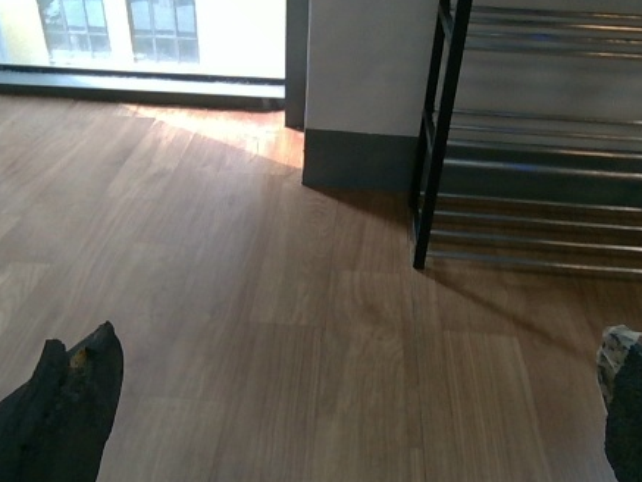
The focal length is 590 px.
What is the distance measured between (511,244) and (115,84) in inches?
40.22

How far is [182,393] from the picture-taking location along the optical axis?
2.313 feet

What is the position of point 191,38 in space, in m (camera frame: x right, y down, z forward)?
(-0.330, -0.517, 1.470)

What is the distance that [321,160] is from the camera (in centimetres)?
109.9

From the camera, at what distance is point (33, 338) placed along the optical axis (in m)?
0.769

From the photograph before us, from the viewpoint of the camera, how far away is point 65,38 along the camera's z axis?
1.480 m

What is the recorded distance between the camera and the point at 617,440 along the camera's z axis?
0.306 feet

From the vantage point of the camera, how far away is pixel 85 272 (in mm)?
881

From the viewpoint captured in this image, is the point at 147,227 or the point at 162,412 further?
the point at 147,227

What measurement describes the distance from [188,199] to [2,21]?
862 mm

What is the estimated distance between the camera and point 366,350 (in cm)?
76.2

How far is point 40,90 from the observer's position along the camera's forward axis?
4.597 ft

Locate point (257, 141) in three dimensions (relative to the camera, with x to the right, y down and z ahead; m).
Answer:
(-0.135, -0.212, 1.241)

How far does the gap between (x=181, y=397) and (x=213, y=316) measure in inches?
5.35

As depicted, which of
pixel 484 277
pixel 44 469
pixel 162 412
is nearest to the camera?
pixel 44 469

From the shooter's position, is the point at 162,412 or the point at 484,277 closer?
the point at 162,412

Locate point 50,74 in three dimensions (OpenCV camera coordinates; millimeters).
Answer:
(-695, -429, 1465)

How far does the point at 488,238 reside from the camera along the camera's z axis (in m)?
0.961

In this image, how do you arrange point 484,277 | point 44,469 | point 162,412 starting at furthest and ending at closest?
1. point 484,277
2. point 162,412
3. point 44,469

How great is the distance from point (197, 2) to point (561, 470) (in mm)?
1276

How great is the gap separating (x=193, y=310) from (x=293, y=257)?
182mm

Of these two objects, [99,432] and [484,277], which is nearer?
[99,432]

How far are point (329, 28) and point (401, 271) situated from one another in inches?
16.77
